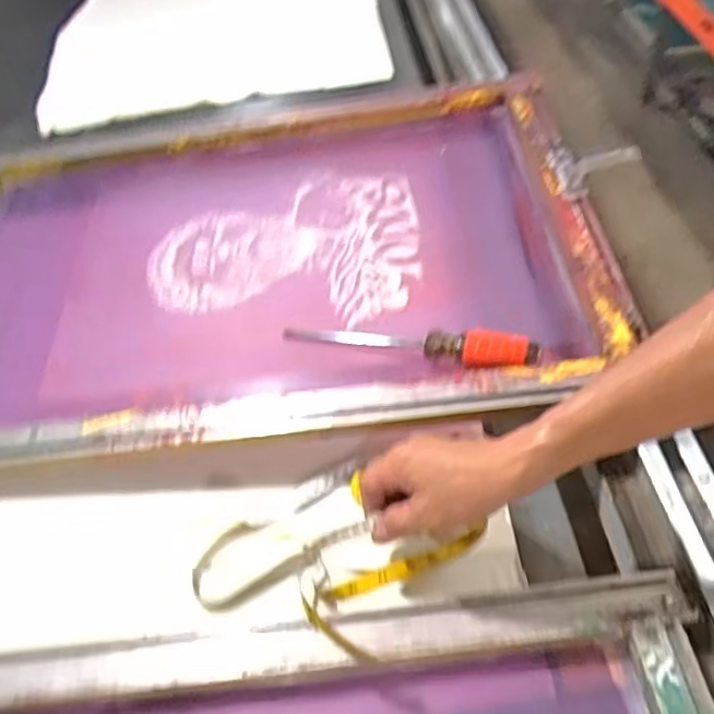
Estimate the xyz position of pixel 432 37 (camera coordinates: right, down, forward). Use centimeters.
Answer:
(20.3, -85.6, 171.2)

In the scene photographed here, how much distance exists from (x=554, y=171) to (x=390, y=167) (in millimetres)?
196

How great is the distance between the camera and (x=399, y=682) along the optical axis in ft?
1.562

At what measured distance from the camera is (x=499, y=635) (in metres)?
0.469

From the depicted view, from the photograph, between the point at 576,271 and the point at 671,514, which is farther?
the point at 576,271

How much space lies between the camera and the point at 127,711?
0.473 metres

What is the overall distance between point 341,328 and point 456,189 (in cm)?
24.0

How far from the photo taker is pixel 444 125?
833 mm

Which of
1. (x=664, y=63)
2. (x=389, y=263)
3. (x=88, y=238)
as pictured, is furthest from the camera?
(x=664, y=63)

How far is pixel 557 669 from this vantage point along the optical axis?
47.1 cm

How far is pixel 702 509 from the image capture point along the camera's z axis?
0.540 m

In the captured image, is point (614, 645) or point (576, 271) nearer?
point (614, 645)

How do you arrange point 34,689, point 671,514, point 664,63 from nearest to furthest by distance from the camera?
point 34,689 < point 671,514 < point 664,63

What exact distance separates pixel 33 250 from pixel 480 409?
550 mm

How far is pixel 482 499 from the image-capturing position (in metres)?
0.448

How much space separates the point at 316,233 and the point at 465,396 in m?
0.300

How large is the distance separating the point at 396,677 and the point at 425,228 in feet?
1.527

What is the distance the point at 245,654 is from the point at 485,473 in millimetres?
224

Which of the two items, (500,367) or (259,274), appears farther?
(259,274)

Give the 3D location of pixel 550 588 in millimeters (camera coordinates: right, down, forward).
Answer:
(148, 177, 488)

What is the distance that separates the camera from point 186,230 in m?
0.755

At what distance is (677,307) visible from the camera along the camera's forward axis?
1.751m

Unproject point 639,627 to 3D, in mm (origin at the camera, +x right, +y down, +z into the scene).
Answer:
(206, 197, 467)
